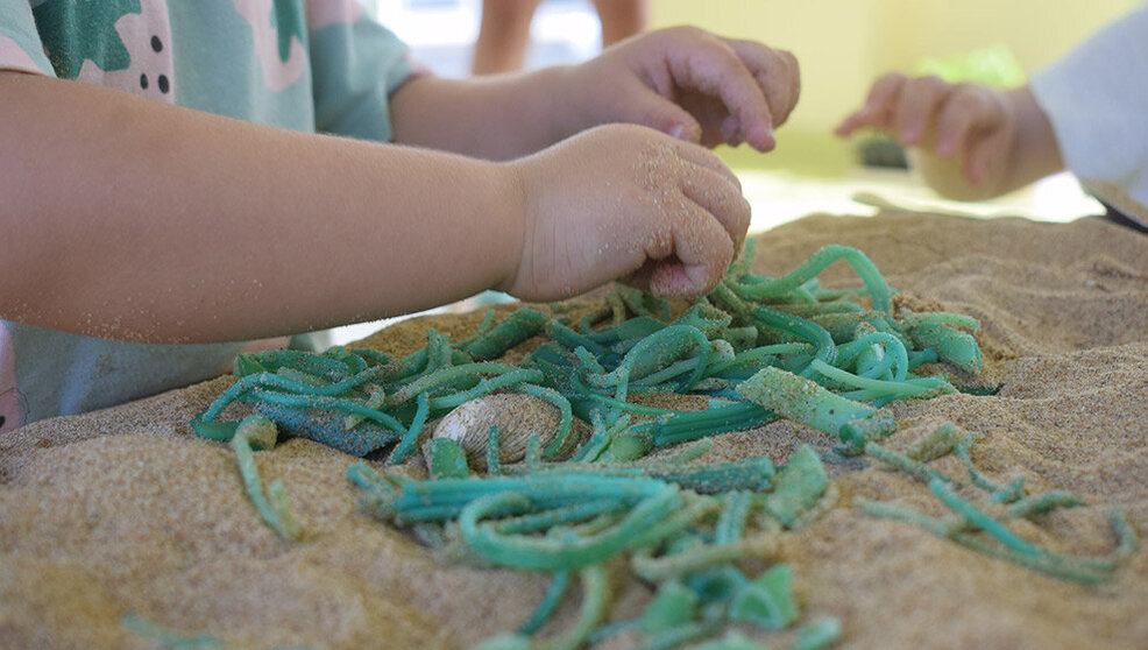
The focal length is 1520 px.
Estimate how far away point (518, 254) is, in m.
0.59
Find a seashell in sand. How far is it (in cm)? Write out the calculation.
Location: (509, 425)
Edge pixels: (434, 428), (587, 426)
Apparent size = sqrt((587 - 434)^2 + (428 - 426)^2) = 153 px
Actual size ≈ 5.5 cm
Depth = focal length * actual size / apparent size = 1520 * 5.5 / 153 = 54.6 cm
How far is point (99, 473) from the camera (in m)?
0.51
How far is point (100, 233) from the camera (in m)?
0.54
